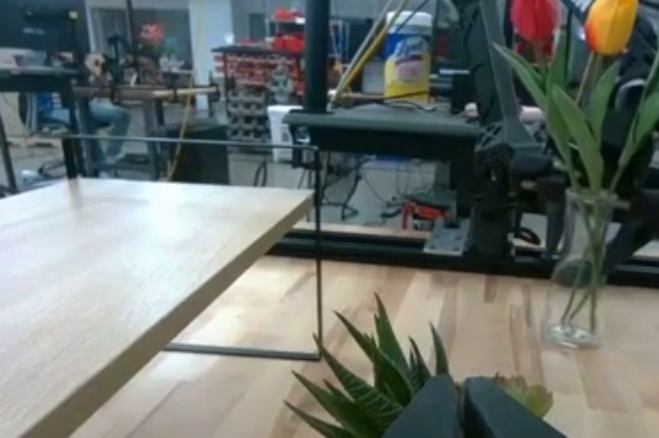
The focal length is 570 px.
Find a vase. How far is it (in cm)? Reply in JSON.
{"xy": [571, 329], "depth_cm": 58.6}
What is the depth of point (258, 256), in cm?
30.8
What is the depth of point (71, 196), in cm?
38.1
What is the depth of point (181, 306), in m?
0.224
